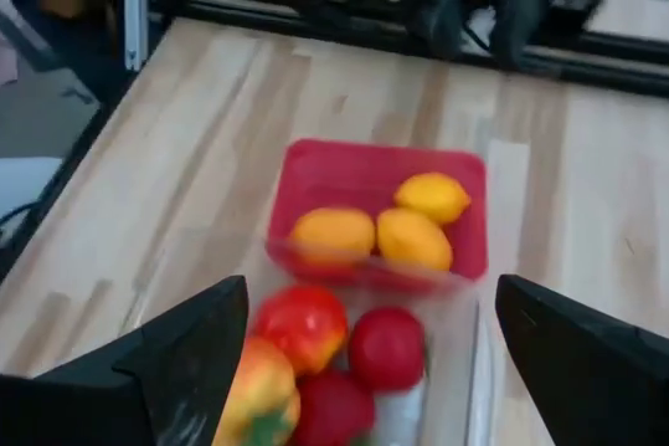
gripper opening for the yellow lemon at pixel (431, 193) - 6.3 cm
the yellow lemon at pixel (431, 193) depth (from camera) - 37.2 cm
